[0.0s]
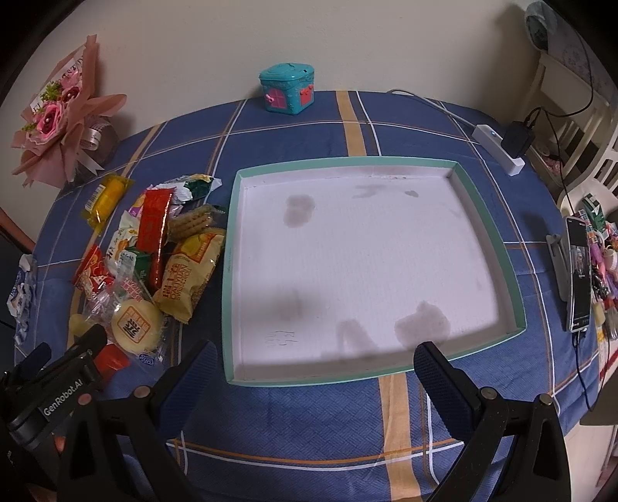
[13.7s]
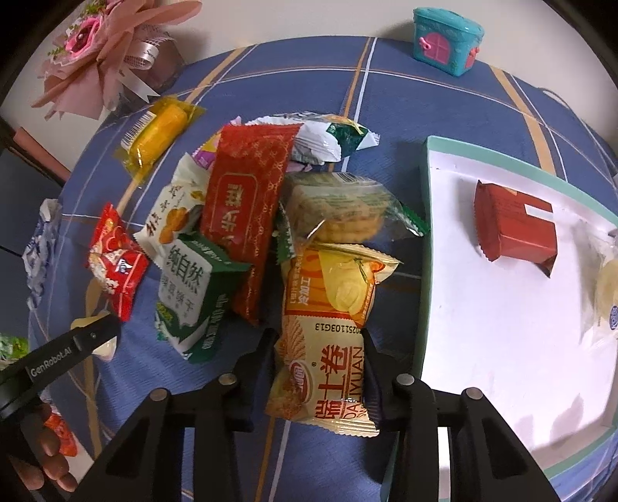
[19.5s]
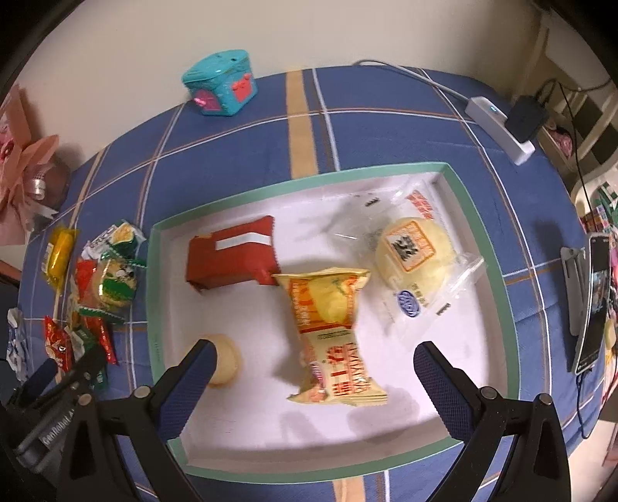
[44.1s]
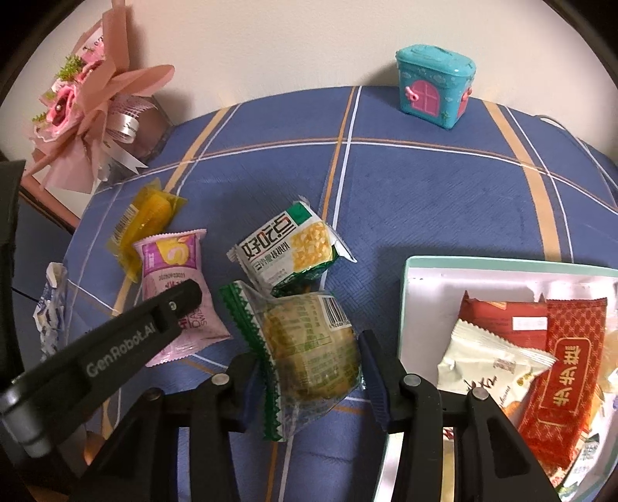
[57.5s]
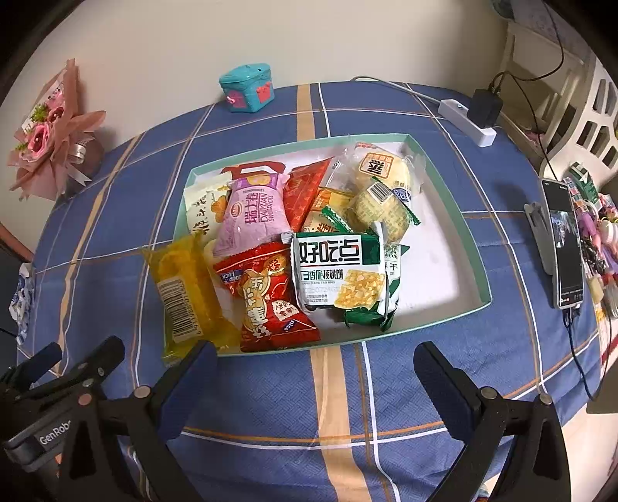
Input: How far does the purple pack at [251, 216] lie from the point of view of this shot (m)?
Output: 0.178 meters.
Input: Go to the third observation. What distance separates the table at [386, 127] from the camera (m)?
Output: 0.231 meters.
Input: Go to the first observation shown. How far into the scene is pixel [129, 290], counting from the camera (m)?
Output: 0.171 meters.
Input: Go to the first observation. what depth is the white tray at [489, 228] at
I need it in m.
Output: 0.219 meters.
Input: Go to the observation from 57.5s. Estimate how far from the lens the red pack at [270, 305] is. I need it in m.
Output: 0.168 meters.
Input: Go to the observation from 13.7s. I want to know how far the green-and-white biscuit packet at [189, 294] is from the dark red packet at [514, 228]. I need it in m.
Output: 0.184 meters.
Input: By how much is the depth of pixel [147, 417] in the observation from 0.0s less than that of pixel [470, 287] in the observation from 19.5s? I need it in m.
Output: 0.124 meters.
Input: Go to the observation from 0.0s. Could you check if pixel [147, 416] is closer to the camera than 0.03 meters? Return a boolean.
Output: False
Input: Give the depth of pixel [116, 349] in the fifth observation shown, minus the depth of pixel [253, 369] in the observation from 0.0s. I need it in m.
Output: -0.083 meters.
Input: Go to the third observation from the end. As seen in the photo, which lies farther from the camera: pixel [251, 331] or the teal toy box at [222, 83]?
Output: The teal toy box at [222, 83].
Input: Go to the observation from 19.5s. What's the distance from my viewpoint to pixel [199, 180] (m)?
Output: 0.231 meters.
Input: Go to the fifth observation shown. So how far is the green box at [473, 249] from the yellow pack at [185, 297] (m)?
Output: 0.250 meters.
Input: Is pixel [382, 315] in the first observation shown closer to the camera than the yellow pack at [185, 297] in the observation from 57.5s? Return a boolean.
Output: False
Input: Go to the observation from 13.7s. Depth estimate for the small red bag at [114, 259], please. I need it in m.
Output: 0.135 meters.
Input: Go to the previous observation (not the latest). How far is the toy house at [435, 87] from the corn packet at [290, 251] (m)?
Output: 0.222 meters.
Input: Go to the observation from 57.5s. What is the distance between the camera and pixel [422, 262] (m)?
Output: 0.211 meters.
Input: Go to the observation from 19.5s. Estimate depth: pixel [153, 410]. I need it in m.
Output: 0.053 meters.
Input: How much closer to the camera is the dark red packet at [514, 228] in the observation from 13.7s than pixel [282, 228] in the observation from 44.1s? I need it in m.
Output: 0.061 meters.
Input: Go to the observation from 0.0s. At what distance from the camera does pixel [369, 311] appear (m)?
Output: 0.211 meters.
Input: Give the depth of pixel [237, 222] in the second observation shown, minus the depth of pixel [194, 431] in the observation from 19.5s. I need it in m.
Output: -0.037 meters.
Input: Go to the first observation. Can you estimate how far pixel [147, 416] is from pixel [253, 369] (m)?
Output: 0.150 meters.
